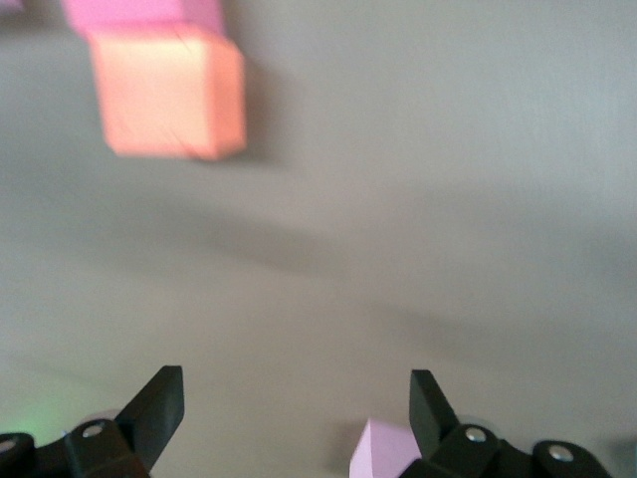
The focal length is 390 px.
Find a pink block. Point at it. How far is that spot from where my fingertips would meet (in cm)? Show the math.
Where the fingertips would meet: at (297, 389), depth ≈ 16.4 cm
Pink block: at (87, 15), depth ≈ 19.4 cm
Forward = object depth - fingertip depth = 19.4 - 16.4 = 3.0 cm
Right of the fingertips ≈ -10.8 cm
Down from the fingertips ≈ -17.8 cm
Distance = √(forward² + right² + down²) = √(3.0² + (-10.8)² + (-17.8)²) = 21.0 cm
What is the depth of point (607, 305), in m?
0.279
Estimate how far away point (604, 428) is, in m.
0.316
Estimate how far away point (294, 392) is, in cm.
33.8
